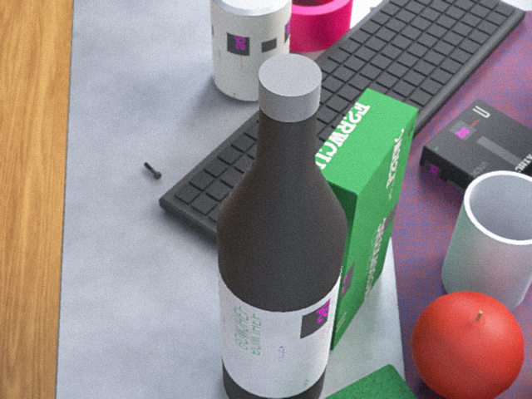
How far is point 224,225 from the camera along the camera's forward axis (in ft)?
1.562

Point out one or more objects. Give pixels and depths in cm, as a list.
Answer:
- bottle [280, 247]: 45.7 cm

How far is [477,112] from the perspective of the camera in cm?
77.7

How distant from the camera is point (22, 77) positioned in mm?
1794

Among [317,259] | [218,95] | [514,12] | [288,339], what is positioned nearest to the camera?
[317,259]

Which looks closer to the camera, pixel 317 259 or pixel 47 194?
pixel 317 259

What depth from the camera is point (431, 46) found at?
849mm

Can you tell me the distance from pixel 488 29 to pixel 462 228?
12.65 inches

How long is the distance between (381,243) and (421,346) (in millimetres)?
86

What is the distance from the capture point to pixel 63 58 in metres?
1.835

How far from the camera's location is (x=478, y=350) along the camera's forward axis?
0.570m

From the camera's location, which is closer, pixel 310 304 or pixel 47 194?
pixel 310 304

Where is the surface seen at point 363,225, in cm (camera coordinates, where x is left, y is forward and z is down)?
(-6.4, 55.3, 1.7)

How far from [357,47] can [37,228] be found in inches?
34.81

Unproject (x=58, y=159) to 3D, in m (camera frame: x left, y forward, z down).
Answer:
(0.405, 1.649, -0.079)

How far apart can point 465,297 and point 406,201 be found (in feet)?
0.524

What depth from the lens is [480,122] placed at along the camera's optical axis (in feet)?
2.521

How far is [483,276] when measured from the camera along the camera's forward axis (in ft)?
2.078
